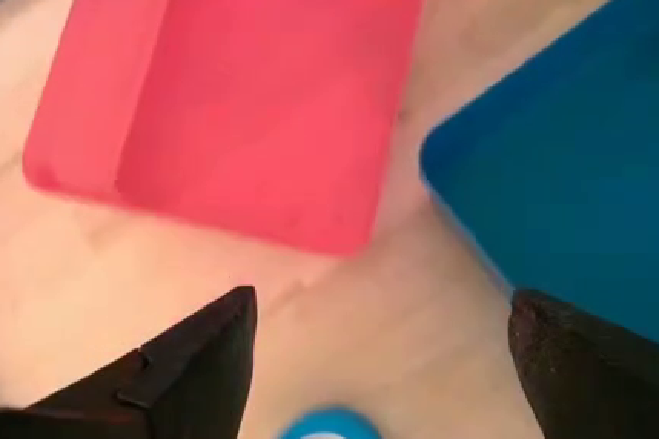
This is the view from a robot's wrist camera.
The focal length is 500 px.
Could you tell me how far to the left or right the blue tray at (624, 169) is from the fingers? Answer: right 6.0 inches
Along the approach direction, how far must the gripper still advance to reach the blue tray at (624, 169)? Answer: 6.7 inches
